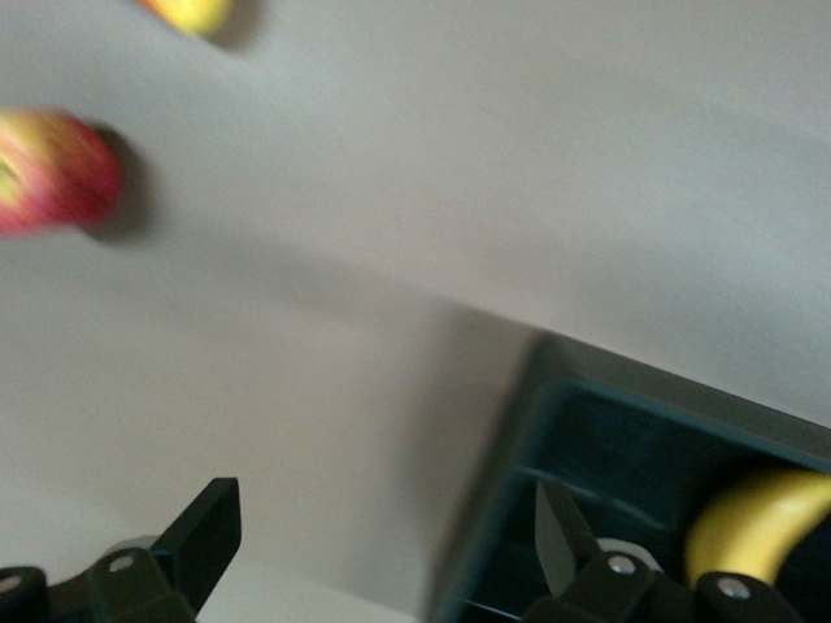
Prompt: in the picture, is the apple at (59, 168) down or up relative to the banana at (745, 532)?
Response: Up.

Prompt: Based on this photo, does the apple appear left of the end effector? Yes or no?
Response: Yes.

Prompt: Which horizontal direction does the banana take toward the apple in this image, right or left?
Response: Left.

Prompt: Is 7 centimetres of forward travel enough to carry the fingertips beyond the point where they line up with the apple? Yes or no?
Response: No.

